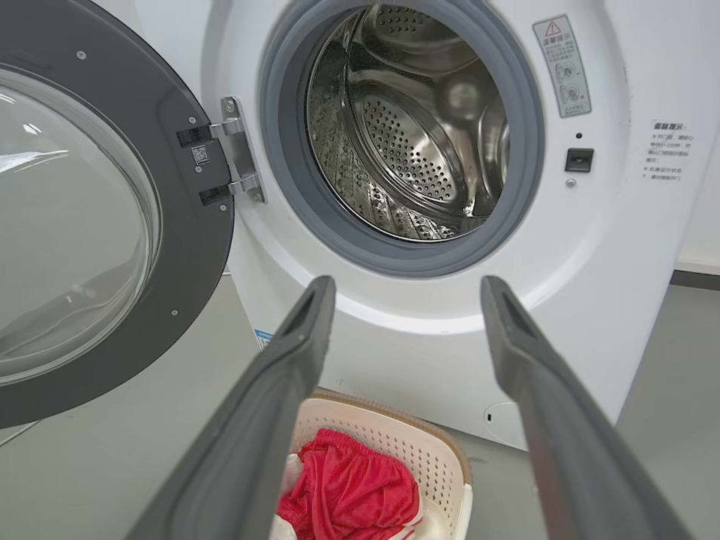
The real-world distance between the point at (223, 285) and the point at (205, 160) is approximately 75.2 cm.
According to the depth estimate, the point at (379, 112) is 78.2 cm from the camera.
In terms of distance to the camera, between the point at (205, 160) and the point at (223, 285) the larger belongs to the point at (223, 285).
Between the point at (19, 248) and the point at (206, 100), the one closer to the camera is the point at (19, 248).
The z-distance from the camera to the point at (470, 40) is 31.3 cm.
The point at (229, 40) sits 43.8 cm from the camera.
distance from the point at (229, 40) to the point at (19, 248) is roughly 31.2 cm
